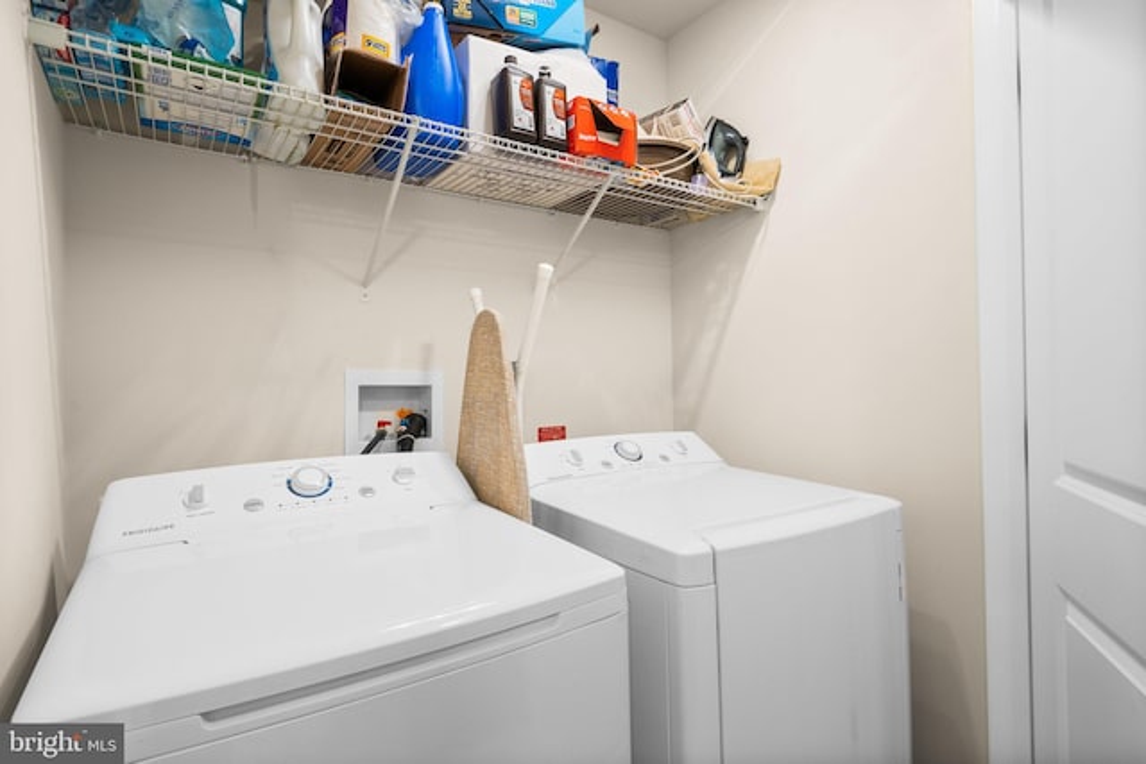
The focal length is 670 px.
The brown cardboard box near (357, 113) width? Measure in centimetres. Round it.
15 centimetres

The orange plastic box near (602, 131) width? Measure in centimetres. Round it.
18 centimetres

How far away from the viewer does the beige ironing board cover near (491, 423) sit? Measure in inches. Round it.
55 inches

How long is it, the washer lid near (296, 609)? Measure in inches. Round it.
30 inches

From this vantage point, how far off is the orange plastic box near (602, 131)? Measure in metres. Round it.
1.59 metres

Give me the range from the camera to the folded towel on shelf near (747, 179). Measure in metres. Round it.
1.89 metres

